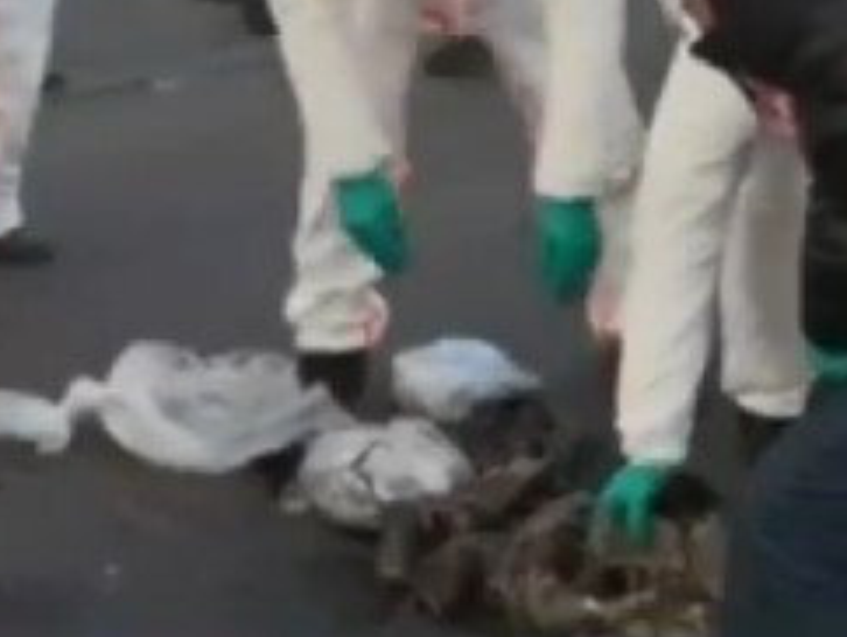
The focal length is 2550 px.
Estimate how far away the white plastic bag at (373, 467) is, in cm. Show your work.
Opposite edges: (304, 504), (446, 434)
Physical size ≈ 26.2 cm
Apparent size = sqrt((446 - 304)^2 + (504 - 434)^2) = 158 px
Distance from the camera = focal length * physical size / apparent size = 2550 * 26.2 / 158 = 422.8 cm
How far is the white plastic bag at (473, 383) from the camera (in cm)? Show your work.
Opposite edges: (398, 404), (525, 367)
Physical size ≈ 24.6 cm
Apparent size = sqrt((525 - 398)^2 + (404 - 367)^2) = 132 px
Distance from the camera = focal length * physical size / apparent size = 2550 * 24.6 / 132 = 475.2 cm
